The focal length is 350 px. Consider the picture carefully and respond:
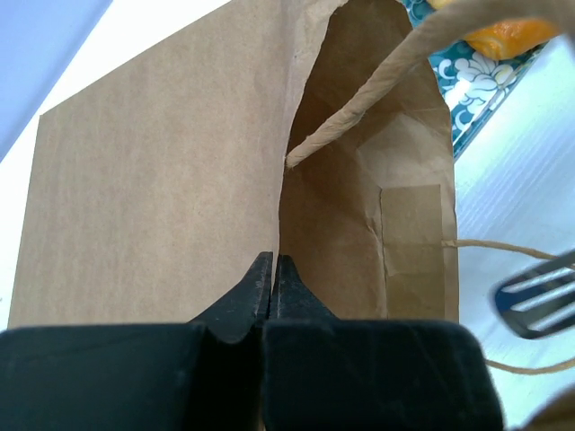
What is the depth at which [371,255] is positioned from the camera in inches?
9.75

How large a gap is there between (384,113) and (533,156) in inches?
6.35

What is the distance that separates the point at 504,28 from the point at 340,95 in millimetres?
178

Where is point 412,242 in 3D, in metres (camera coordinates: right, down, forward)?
(0.085, 0.015, 0.242)

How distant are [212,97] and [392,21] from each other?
0.307 ft

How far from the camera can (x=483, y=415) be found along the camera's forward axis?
0.029 meters

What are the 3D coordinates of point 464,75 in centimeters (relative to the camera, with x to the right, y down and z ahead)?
(15.8, -13.1, 31.5)

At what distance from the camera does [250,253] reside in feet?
0.492

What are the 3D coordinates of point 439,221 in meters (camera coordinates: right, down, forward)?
(0.100, 0.001, 0.235)

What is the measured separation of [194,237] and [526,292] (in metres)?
0.263

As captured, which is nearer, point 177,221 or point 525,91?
point 177,221

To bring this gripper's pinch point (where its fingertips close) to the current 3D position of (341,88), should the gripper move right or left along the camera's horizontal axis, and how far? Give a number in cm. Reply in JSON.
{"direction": "right", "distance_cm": 3.5}

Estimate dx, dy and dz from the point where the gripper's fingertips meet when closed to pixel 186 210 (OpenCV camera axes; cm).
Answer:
(-4.8, -2.1, 3.4)

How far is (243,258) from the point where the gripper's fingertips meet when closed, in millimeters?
15

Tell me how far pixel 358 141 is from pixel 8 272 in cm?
45.3

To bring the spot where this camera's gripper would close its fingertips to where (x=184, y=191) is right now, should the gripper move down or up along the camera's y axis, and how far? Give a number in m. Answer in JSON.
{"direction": "up", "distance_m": 0.031}

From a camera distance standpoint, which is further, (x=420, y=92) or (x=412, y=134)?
(x=412, y=134)

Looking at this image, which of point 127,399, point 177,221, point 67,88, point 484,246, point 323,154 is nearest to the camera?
point 127,399

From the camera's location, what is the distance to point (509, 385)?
0.271 metres

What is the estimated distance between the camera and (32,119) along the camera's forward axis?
0.459 m

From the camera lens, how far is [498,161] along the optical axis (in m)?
0.299

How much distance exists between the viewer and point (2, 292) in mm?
424

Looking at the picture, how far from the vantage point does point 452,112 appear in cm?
31.3

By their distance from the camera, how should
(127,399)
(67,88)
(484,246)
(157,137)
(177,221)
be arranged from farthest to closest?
(67,88)
(484,246)
(157,137)
(177,221)
(127,399)

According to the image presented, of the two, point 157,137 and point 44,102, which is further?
point 44,102

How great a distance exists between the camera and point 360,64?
179mm

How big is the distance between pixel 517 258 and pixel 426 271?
0.333 feet
